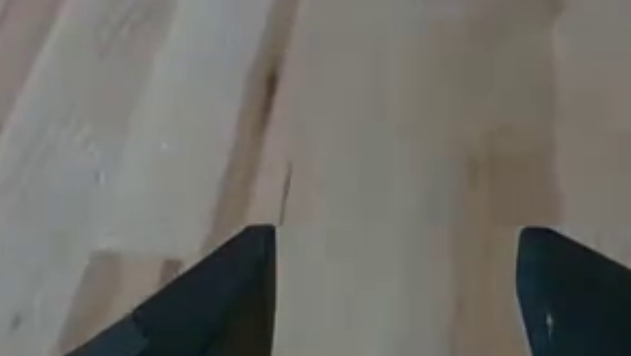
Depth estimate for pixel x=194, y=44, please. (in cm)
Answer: Approximately 25.5 centimetres
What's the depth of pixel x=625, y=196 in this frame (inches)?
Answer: Approximately 8.5 inches
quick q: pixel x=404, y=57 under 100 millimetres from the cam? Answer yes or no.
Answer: No
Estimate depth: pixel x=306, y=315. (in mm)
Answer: Approximately 201 millimetres
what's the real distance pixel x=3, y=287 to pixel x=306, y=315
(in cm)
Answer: Approximately 9.0 centimetres
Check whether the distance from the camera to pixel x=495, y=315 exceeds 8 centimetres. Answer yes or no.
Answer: Yes
